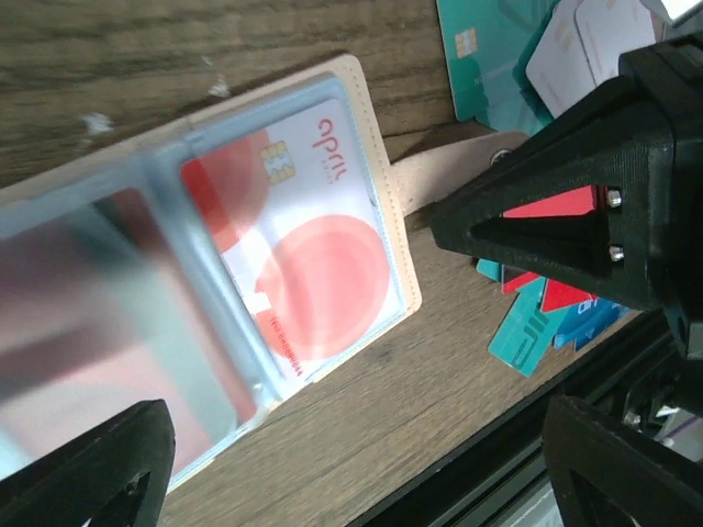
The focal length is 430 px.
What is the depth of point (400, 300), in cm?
17.6
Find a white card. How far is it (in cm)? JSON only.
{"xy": [613, 26], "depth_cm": 20.6}
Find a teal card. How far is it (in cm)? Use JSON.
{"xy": [489, 35], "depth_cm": 16.8}
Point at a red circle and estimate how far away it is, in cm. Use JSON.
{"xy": [323, 279], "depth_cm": 14.9}
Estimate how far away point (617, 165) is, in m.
0.117
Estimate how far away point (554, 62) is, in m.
0.189
